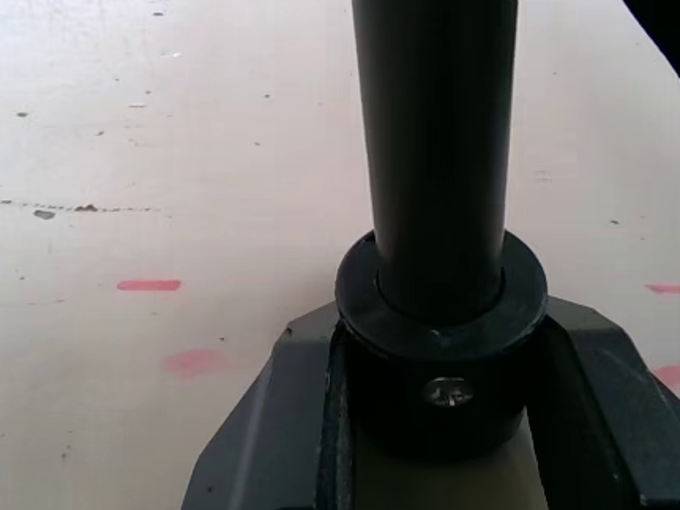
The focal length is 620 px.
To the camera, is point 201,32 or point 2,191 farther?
point 201,32

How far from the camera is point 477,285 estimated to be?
0.076 m

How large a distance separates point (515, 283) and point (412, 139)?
0.088 ft

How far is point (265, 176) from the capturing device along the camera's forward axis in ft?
0.463

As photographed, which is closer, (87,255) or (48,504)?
(48,504)

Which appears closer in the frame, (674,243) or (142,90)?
(674,243)

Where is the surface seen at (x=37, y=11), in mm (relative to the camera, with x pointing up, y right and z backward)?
(74, -91, -192)

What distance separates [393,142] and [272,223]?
0.066 m

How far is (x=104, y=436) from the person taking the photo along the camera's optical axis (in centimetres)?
9.7

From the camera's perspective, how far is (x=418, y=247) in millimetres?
73

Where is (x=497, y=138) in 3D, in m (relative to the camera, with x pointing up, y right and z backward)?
(0.013, 0.017, -0.067)

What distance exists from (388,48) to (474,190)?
0.059 feet

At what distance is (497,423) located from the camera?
84 millimetres

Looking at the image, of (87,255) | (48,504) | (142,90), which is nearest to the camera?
(48,504)

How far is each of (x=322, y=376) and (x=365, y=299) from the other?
0.046 ft

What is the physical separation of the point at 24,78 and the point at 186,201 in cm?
7.0

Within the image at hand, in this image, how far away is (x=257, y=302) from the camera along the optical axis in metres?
0.115

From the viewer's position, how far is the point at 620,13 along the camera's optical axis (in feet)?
0.695

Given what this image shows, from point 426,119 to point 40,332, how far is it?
3.20 inches

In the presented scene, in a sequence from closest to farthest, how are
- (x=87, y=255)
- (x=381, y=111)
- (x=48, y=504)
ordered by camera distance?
(x=381, y=111) < (x=48, y=504) < (x=87, y=255)

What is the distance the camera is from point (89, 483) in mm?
92

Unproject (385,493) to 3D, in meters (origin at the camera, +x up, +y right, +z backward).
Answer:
(-0.035, 0.007, -0.091)

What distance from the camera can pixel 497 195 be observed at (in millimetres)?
72
